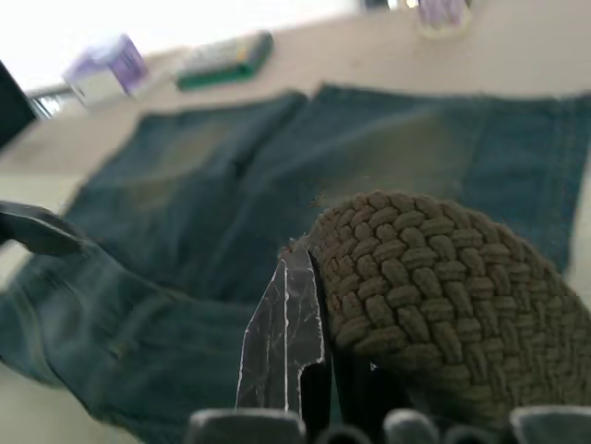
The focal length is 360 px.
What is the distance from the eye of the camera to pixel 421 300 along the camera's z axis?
63 millimetres

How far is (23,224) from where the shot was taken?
0.689 ft

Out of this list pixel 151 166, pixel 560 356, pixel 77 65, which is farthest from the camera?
pixel 77 65

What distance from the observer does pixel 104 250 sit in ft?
1.240

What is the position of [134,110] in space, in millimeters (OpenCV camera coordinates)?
(-283, -194, 633)

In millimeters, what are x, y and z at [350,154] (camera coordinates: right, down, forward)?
(53, -64, 349)

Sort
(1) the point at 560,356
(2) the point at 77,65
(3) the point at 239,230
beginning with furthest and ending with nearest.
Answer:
(2) the point at 77,65 > (3) the point at 239,230 > (1) the point at 560,356

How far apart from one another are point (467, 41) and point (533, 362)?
0.459 metres

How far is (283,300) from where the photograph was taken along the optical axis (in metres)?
0.071

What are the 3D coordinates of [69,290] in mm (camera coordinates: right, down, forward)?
(-206, 63, 328)

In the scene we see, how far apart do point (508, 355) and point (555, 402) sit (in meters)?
0.010

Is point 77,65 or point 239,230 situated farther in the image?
point 77,65

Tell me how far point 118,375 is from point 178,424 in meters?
0.062

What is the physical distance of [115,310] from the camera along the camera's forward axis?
0.292m

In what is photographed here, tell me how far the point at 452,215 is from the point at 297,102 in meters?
0.403

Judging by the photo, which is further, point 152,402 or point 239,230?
point 239,230

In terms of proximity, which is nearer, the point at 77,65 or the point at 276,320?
the point at 276,320

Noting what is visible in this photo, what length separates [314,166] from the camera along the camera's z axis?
35.2 centimetres

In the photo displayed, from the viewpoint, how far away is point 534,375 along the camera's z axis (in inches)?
2.37

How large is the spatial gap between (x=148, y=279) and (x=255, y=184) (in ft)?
0.432

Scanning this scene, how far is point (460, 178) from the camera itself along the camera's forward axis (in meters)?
0.283

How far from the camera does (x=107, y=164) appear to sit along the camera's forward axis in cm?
52.0
